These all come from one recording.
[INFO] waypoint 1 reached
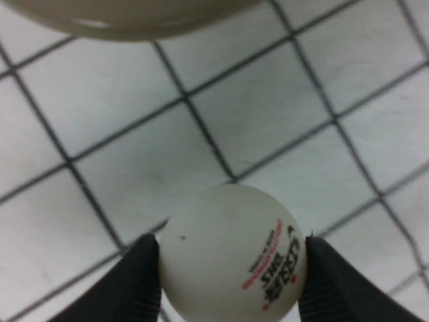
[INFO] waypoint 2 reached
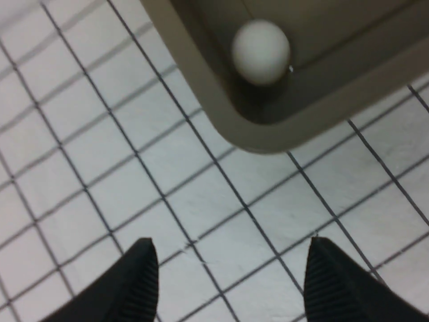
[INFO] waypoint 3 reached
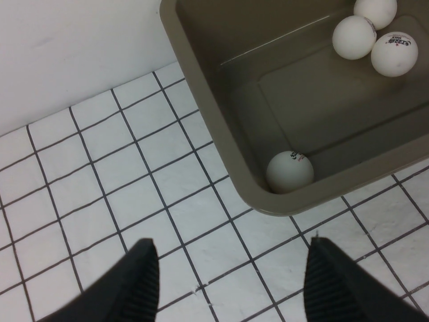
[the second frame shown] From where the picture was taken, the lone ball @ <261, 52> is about 11 inches away.
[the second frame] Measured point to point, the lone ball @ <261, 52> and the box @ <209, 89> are 3 inches apart.
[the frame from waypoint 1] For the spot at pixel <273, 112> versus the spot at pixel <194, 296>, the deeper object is the spot at pixel <273, 112>.
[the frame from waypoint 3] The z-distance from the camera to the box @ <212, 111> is 12 inches.
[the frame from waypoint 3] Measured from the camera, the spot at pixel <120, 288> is 3 inches away.
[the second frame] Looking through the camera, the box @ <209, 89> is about 8 inches away.
